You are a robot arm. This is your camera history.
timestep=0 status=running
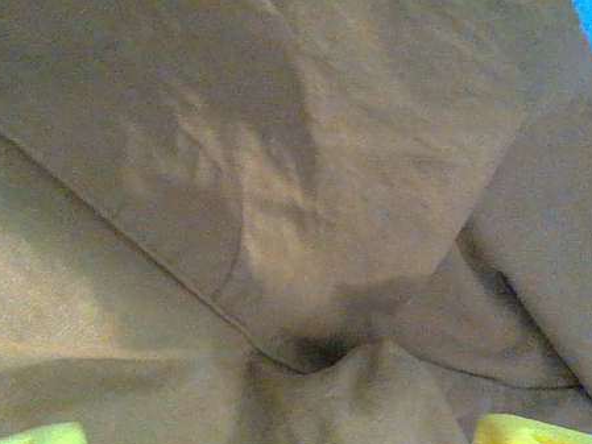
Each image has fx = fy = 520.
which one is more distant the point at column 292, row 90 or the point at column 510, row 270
the point at column 510, row 270
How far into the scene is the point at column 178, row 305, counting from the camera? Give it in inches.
roughly 7.1 in
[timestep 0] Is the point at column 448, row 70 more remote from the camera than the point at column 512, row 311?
nope
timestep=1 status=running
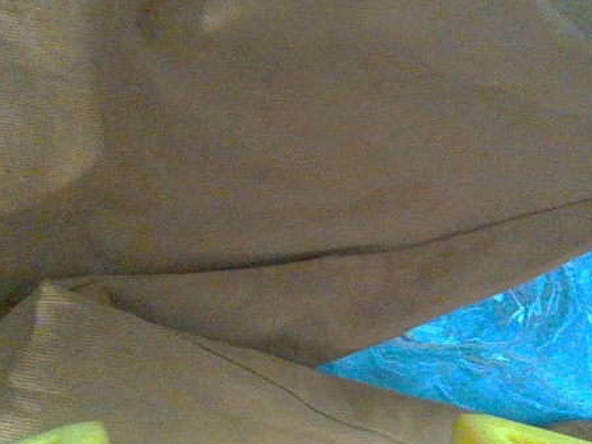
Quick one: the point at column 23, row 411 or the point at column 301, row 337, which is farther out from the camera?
the point at column 301, row 337
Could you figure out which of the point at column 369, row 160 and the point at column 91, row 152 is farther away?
the point at column 369, row 160
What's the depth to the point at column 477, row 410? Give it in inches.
roughly 9.3 in
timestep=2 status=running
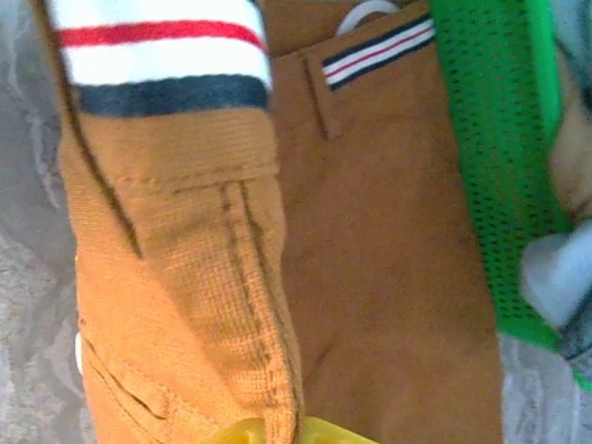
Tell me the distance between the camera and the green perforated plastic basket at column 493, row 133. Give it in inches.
roughly 14.8 in
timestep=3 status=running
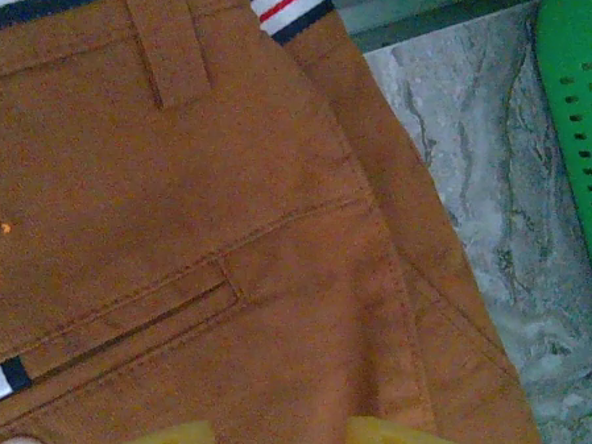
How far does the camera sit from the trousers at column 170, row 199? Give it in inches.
roughly 5.8 in
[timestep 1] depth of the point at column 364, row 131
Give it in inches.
roughly 8.2 in
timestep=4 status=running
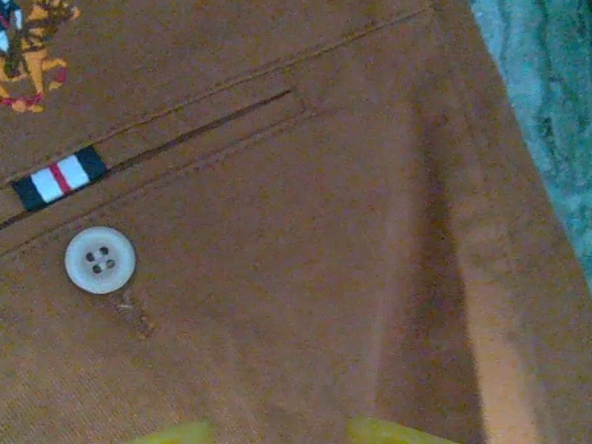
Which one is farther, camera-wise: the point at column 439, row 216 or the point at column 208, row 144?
the point at column 439, row 216
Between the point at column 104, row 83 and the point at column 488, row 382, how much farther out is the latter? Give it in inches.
roughly 2.1 in
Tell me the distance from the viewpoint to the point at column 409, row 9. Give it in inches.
roughly 7.3 in
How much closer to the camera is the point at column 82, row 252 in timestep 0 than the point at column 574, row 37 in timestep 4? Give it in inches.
2.5 in
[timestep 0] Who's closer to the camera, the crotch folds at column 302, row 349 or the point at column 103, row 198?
the point at column 103, row 198
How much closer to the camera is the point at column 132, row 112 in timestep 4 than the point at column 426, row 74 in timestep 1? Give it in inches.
3.1 in
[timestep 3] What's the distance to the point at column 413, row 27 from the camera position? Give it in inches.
roughly 7.9 in
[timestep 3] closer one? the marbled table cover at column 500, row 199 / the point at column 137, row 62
the point at column 137, row 62
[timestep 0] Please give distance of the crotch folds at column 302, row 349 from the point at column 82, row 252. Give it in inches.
roughly 3.5 in
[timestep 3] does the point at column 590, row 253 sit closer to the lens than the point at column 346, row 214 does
nope
